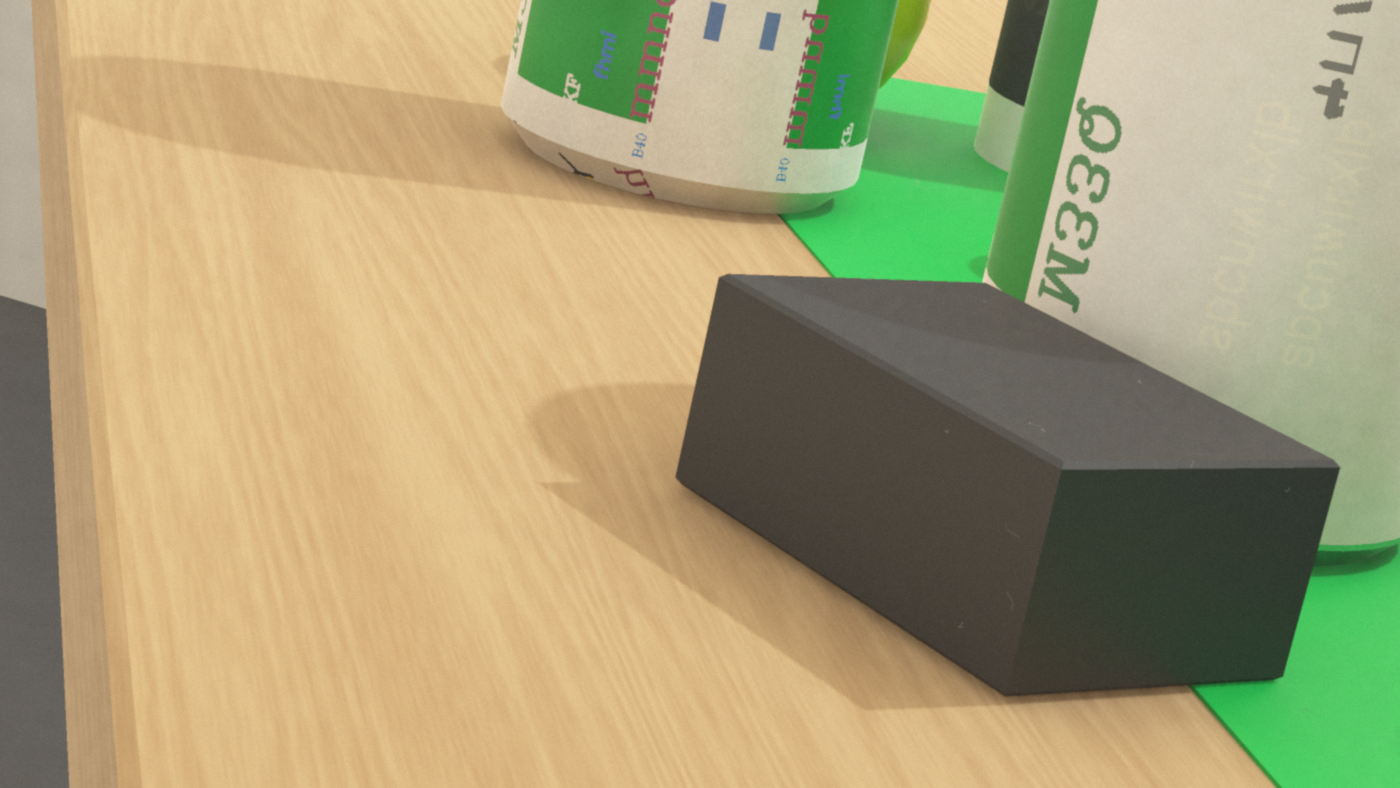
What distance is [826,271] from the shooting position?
0.621 meters

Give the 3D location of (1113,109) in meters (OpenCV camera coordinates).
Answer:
(0.060, -0.041, 0.487)

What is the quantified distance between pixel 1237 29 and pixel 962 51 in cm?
42.1

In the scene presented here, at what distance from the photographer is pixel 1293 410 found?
19.17 inches

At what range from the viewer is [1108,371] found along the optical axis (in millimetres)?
459

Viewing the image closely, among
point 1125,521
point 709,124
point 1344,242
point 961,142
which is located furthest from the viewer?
point 961,142

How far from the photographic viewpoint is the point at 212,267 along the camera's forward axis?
536mm

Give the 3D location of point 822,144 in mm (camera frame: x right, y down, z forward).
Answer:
(24, -48, 649)

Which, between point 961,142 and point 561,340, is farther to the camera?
point 961,142

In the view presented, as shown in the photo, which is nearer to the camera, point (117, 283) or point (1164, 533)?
point (1164, 533)

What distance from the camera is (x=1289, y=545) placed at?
439 millimetres

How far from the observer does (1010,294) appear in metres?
0.506

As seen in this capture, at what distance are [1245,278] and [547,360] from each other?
0.111 metres

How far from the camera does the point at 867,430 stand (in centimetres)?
44.1

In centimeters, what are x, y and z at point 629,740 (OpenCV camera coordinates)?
(-0.8, 3.9, 38.2)

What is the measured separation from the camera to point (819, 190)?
2.142 ft

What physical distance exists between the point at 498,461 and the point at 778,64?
18.5 cm

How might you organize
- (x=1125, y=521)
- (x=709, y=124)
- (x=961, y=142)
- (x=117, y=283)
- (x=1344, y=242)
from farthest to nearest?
(x=961, y=142), (x=709, y=124), (x=117, y=283), (x=1344, y=242), (x=1125, y=521)

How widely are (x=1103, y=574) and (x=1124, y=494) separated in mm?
11

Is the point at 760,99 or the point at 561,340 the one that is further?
the point at 760,99

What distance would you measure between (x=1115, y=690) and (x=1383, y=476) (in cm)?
8.5

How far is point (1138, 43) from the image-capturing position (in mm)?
483
